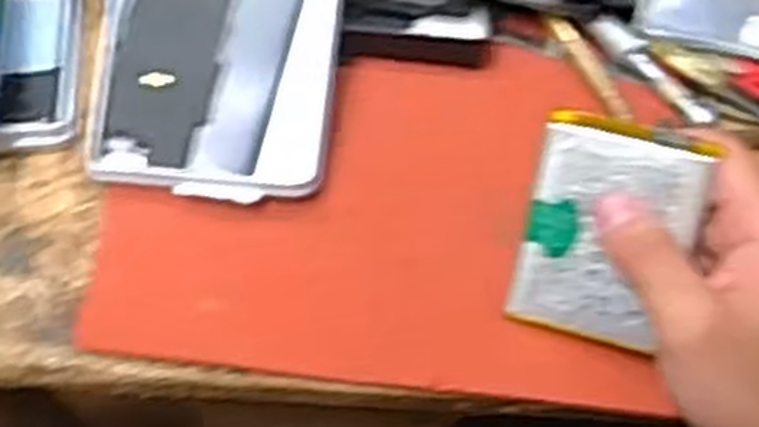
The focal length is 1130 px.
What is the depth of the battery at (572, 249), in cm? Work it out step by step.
Opposite edges: (637, 130), (584, 340)
True size ~ 8.6 cm
Apparent size = sqrt((637 - 584)**2 + (340 - 130)**2) = 217 px
Distance = focal length * true size / apparent size = 1130 * 8.6 / 217 = 44.8 cm
